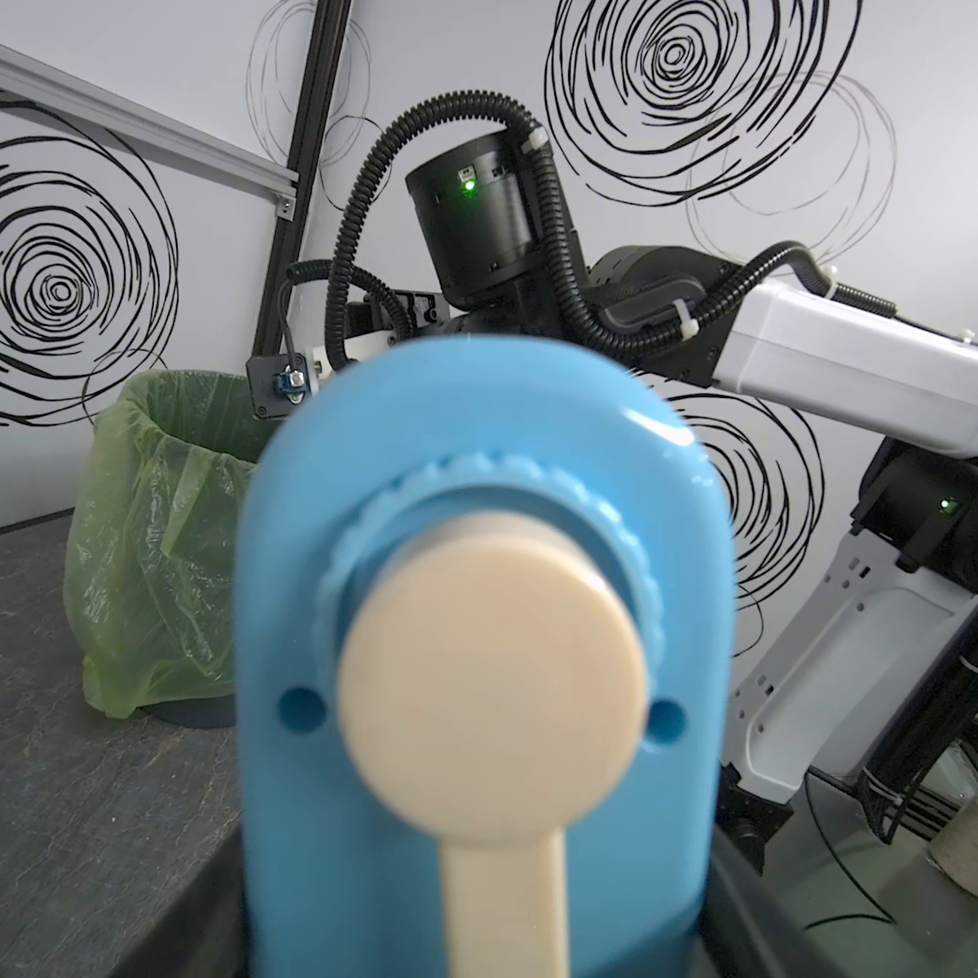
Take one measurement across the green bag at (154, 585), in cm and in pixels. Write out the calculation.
Real size ≈ 26.3 cm
Opposite edges: (134, 709), (191, 370)
Size in the image = √((191 - 134)² + (709 - 370)²) = 344 px
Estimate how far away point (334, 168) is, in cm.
79.5
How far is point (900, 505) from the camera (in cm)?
36.2
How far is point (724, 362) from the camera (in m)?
0.29
